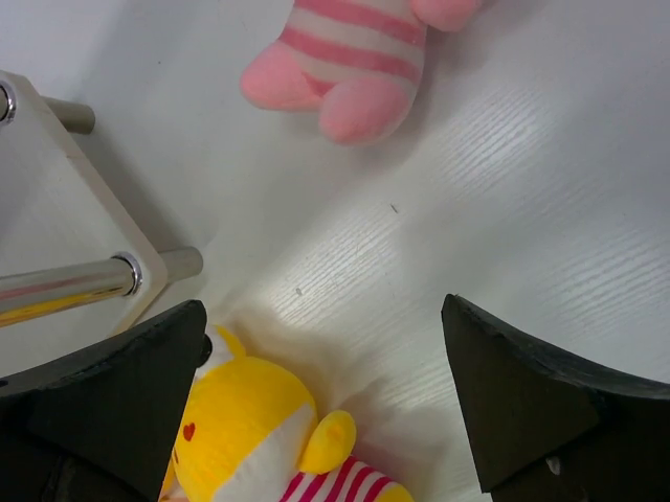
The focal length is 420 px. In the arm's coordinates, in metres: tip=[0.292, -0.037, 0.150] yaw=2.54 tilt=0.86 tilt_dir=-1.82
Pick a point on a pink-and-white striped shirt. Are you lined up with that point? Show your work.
Pink-and-white striped shirt: pixel (354, 481)
Going straight down, the gripper lands at: (405, 267)
Error right in the picture ≈ -0.021 m
Error up in the picture ≈ -0.128 m
Picture right, in the arm's axes = (cos(yaw), sin(yaw)) = (cos(2.54), sin(2.54)) = (-0.824, 0.566)
Picture up, in the arm's axes = (-sin(yaw), cos(yaw)) = (-0.566, -0.824)
Move = error right × picture right + error up × picture up = -0.021 × (-0.824, 0.566) + (-0.128) × (-0.566, -0.824) = (0.090, 0.094) m
Target = tip + move = (0.292, -0.037) + (0.090, 0.094) = (0.382, 0.057) m
Distance to move = √(0.090² + 0.094²) = 0.130 m
Lined up (within 0.02 m)? 0.130 ≥ 0.02, so no
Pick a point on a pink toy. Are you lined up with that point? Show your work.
Pink toy: pixel (345, 58)
Going straight down, the gripper lands at: (405, 267)
Error right in the picture ≈ -0.014 m
Error up in the picture ≈ 0.112 m
Picture right, in the arm's axes = (cos(yaw), sin(yaw)) = (cos(2.54), sin(2.54)) = (-0.824, 0.566)
Picture up, in the arm's axes = (-sin(yaw), cos(yaw)) = (-0.566, -0.824)
Move = error right × picture right + error up × picture up = -0.014 × (-0.824, 0.566) + 0.112 × (-0.566, -0.824) = (-0.052, -0.100) m
Target = tip + move = (0.292, -0.037) + (-0.052, -0.100) = (0.240, -0.137) m
Distance to move = √((-0.052)² + (-0.100)²) = 0.113 m
Lined up (within 0.02 m)? 0.113 ≥ 0.02, so no
